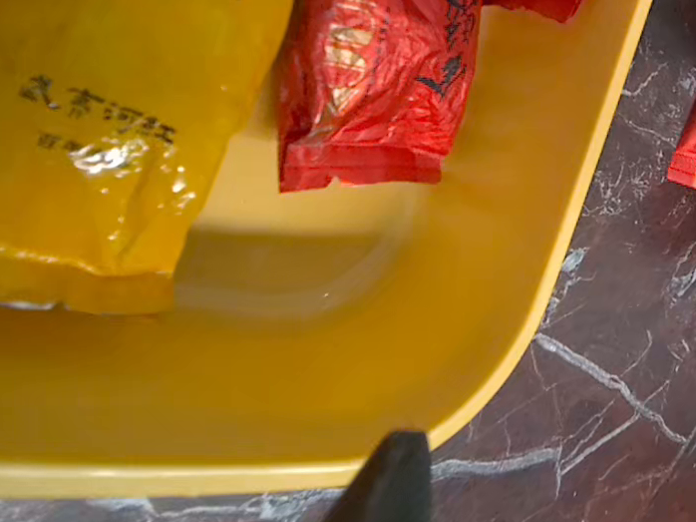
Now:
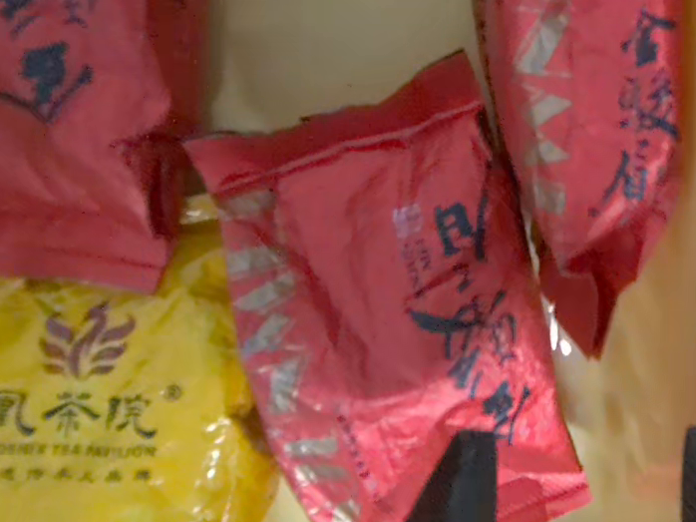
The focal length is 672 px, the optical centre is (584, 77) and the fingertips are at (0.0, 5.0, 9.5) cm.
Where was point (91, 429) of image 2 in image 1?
out of view
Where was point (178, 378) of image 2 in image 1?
out of view
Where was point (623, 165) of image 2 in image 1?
out of view
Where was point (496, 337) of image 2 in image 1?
[467, 24]
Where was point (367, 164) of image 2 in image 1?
out of view
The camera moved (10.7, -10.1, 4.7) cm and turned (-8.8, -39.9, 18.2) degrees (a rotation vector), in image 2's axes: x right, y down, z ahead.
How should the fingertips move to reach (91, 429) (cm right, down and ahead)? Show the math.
In image 1: out of view, so can't triangulate
Depth by eye ~ 12.0 cm
Right of the camera ~ -8.9 cm
Down from the camera ~ 5.9 cm
From the fingertips = (right, down, depth) - fingertips = (-8.9, 5.9, 12.0) - (0.0, 5.0, 9.5) = (-8.9, 0.9, 2.5) cm
Would the fingertips close on that exact spot? no
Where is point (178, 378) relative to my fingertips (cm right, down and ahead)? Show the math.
In image 1: out of view, so can't triangulate
Depth by eye ~ 12.2 cm
Right of the camera ~ -7.4 cm
Down from the camera ~ 5.1 cm
From the fingertips = (right, down, depth) - fingertips = (-7.4, 5.1, 12.2) - (0.0, 5.0, 9.5) = (-7.4, 0.1, 2.7) cm
Would the fingertips close on that exact spot? no
